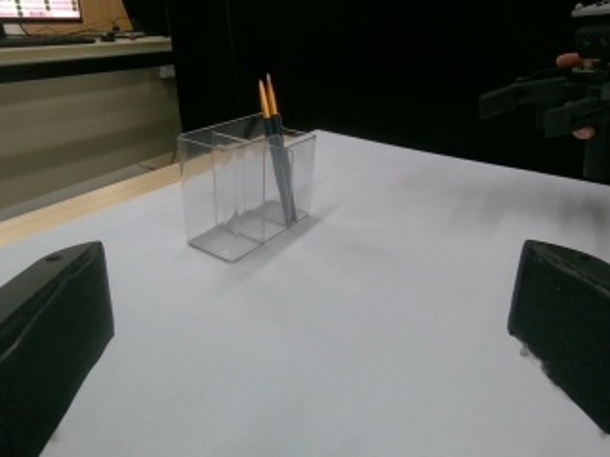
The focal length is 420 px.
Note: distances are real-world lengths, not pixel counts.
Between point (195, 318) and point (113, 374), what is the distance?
0.065m

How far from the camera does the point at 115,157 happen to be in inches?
67.98

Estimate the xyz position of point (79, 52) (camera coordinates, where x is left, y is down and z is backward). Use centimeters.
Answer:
(76.1, -59.5, -132.6)

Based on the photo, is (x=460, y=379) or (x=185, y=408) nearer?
(x=185, y=408)

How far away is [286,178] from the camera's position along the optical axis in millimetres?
376

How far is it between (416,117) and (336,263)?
0.876 metres

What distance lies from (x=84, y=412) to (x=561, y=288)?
0.744 feet

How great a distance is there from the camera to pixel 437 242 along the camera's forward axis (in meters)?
0.401

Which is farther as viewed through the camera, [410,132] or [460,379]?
[410,132]

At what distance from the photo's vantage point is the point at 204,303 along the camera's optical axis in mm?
299

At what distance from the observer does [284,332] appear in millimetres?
278

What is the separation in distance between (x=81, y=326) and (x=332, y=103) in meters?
1.303

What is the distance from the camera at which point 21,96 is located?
1328mm

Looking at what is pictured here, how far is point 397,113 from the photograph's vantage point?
1.160 m

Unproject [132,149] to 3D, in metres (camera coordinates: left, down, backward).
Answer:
(0.776, -0.356, -1.796)

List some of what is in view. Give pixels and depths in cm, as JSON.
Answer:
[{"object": "holder", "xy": [244, 195], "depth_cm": 33.2}]

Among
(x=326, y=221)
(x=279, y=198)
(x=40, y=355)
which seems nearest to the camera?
(x=40, y=355)

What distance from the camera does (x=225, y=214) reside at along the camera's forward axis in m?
0.341
